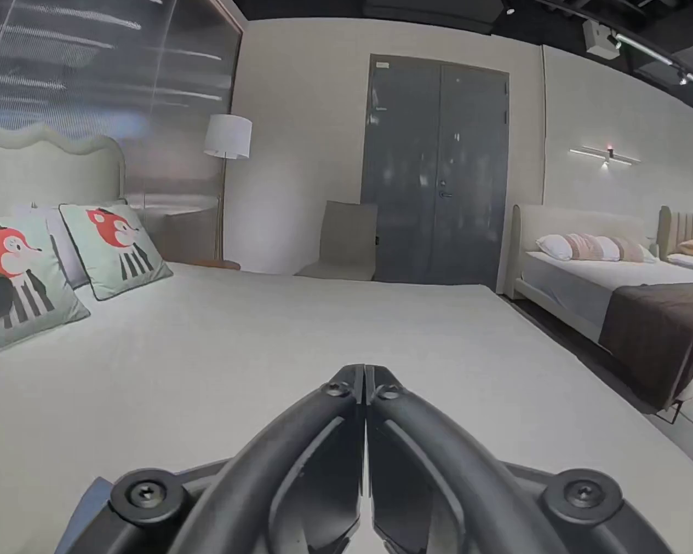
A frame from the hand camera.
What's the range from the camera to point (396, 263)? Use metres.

3.01 m

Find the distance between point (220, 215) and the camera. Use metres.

2.89 m

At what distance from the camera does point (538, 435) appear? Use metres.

0.44 m

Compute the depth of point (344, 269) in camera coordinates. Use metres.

1.99 m

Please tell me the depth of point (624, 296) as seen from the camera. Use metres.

1.28 m

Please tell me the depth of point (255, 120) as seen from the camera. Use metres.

2.71 m

